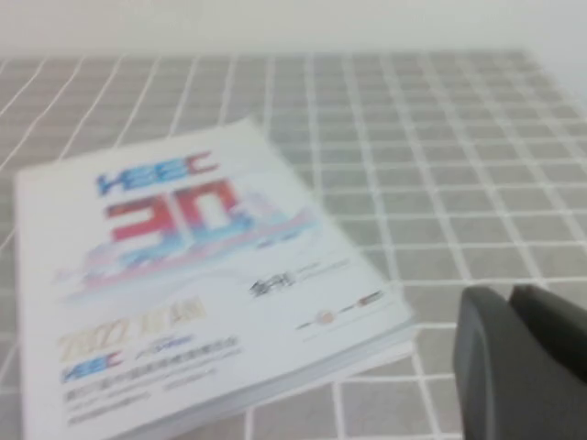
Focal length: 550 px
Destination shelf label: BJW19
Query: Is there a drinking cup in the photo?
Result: No, there is no drinking cup in the photo.
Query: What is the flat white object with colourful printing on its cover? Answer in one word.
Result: Book
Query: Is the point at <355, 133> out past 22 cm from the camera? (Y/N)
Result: Y
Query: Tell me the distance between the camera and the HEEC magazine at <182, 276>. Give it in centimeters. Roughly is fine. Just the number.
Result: 37
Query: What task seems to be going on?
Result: The gripper seems to be getting ready to pick up or move the item lying on the tiled surface.
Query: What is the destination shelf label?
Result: The destination shelf label is BJW19.
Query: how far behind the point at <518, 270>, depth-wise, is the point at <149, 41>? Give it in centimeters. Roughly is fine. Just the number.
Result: 32
